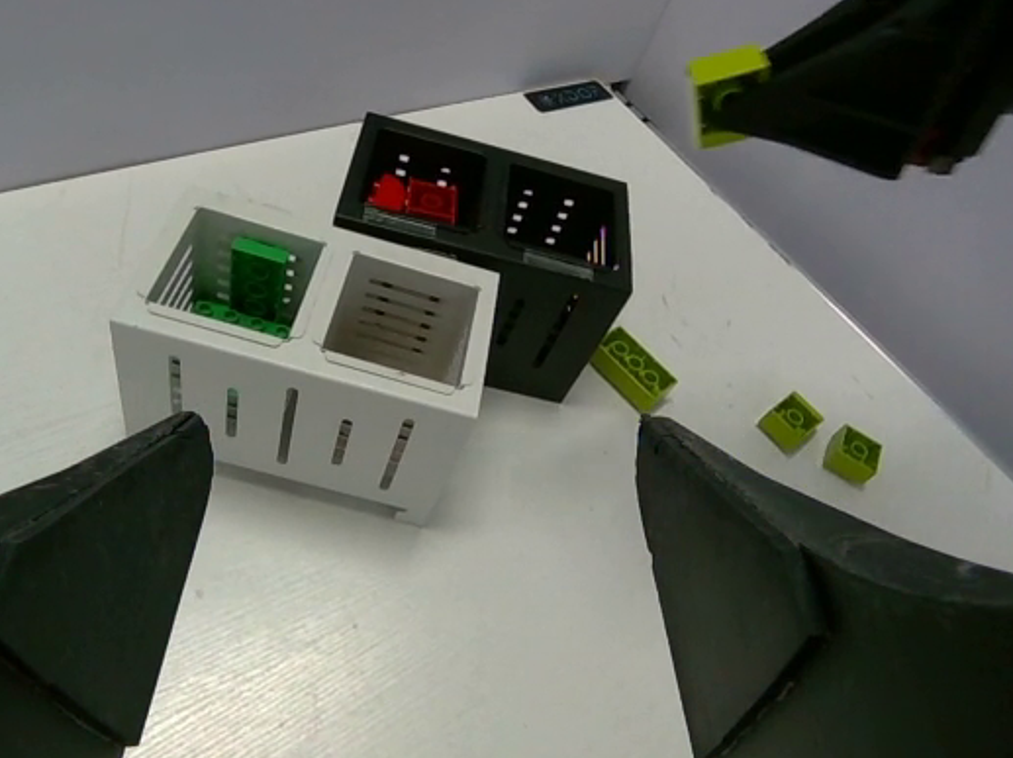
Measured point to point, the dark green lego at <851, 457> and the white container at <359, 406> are 0.40 metres apart.
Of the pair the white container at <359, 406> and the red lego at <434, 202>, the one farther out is the red lego.
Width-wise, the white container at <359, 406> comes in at 0.18 metres.
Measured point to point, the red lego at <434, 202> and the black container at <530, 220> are 0.09 metres apart.
